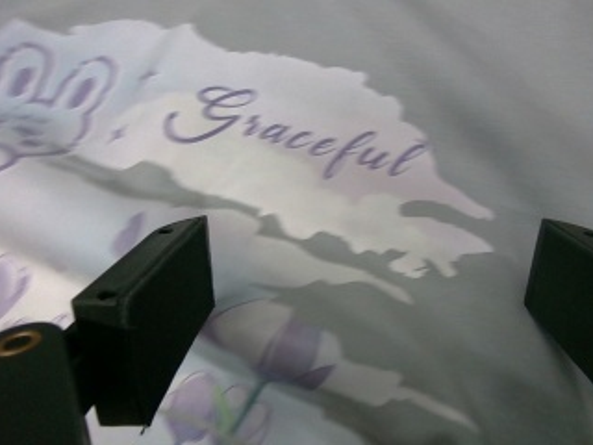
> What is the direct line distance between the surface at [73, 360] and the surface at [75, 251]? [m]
Approximately 0.075 m.
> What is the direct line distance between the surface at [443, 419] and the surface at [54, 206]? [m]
Approximately 0.122 m.
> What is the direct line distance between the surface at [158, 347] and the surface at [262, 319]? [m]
Approximately 0.041 m.
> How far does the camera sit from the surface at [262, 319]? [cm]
11.2 cm from the camera.
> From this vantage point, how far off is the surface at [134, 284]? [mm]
Estimated at 69 mm.
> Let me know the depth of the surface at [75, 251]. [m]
Around 0.130 m.
